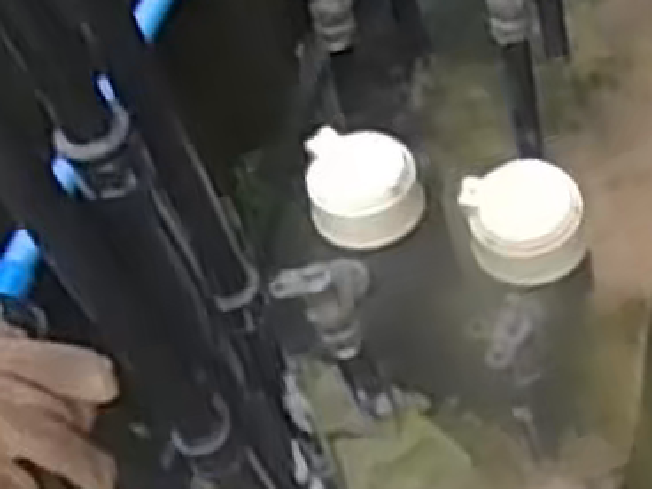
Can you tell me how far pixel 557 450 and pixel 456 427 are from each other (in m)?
0.10

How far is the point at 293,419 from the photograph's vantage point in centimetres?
106.1

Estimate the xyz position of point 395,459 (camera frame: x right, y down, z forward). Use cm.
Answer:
(6.0, 18.0, 119.4)

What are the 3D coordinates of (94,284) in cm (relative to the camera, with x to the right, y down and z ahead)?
(-11.8, 2.0, 76.8)

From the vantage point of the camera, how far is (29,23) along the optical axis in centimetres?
65.1

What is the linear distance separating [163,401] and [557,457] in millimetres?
406

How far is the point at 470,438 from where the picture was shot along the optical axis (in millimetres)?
1192

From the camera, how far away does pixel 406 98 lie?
144.4 centimetres

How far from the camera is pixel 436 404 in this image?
121.4cm

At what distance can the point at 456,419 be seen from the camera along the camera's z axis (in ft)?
3.94

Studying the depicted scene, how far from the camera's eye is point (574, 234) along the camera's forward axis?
997 mm

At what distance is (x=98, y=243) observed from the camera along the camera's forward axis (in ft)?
2.46

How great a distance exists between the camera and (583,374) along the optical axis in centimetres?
116.9

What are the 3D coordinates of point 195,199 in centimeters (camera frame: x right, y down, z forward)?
(-7.3, -2.7, 83.9)
